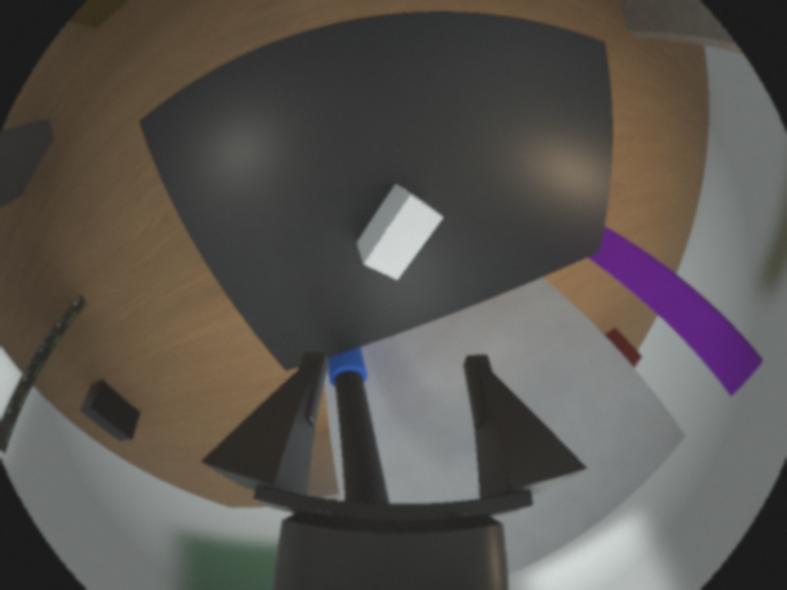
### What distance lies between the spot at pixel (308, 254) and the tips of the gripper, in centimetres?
34.0 centimeters

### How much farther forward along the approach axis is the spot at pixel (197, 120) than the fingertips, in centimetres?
25.9 centimeters

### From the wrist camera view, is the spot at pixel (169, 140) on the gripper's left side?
yes

